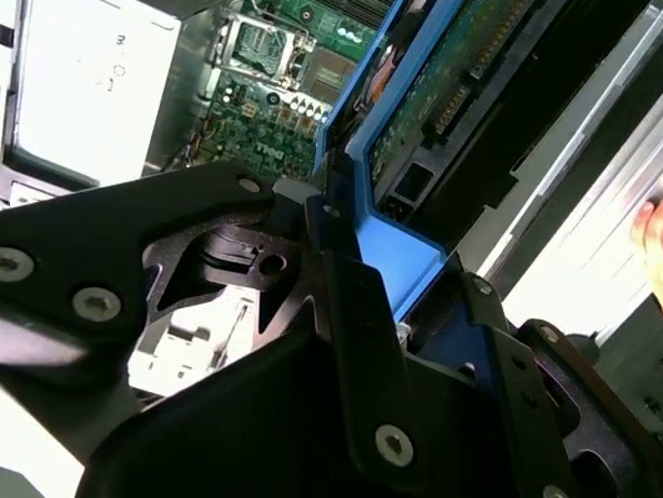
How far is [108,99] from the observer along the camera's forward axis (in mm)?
293

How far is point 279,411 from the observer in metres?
0.071

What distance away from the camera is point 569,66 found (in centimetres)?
10.9

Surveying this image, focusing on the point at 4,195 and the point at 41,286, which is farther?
the point at 4,195

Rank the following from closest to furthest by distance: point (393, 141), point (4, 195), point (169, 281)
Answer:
point (169, 281)
point (393, 141)
point (4, 195)

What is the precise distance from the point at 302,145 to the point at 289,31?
98 mm

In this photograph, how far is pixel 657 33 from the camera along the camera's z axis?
0.254 meters

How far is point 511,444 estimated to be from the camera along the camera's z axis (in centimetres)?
7.7

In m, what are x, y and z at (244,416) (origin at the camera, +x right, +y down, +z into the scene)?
(-0.012, 0.023, 0.068)

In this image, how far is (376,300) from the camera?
0.300 feet

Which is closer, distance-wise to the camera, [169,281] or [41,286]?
[41,286]

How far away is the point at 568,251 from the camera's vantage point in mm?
526

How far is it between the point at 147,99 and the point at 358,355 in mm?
264

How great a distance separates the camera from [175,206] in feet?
0.301

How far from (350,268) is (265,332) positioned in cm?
2.7

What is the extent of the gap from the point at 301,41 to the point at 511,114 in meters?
0.324

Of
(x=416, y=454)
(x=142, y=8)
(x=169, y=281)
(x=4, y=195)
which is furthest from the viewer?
(x=4, y=195)

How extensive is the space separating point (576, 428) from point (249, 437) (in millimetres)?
75

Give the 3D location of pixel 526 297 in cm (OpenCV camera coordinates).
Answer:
(22.3, 5.6, 55.8)

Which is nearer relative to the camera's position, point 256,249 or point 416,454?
point 416,454

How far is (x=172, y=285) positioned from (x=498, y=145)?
83 millimetres

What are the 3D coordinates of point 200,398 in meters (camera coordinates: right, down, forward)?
(-0.018, 0.020, 0.068)

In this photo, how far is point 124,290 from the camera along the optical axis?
72mm
